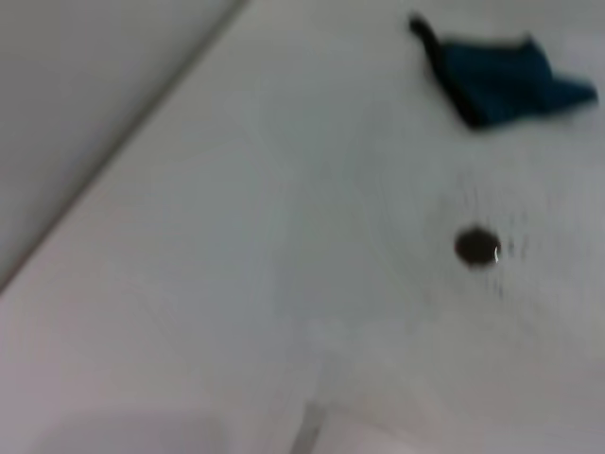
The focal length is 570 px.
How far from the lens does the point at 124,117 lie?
488 mm

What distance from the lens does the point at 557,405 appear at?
1.166 feet

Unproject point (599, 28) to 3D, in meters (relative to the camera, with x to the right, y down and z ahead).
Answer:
(0.271, -0.179, 0.518)

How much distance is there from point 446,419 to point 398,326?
0.064 metres

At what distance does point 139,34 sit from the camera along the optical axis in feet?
1.496

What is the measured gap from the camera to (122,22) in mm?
432

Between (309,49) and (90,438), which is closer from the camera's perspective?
(90,438)

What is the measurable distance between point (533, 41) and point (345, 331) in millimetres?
315

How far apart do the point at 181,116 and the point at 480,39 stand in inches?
10.68

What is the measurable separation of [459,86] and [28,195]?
35.0 centimetres

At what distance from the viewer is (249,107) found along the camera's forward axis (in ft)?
1.616

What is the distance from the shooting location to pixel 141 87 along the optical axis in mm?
490

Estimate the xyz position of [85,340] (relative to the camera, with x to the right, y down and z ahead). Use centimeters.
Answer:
(-14.4, 7.6, 39.7)

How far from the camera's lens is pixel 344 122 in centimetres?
47.7

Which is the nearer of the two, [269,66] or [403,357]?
[403,357]

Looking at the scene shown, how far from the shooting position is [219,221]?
43.5 centimetres

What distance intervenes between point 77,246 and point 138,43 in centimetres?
16.7

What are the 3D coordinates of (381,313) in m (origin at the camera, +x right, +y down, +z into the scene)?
(0.058, 0.057, 0.390)

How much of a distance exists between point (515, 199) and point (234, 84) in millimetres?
252

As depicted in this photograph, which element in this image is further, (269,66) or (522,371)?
(269,66)

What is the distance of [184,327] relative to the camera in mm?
399
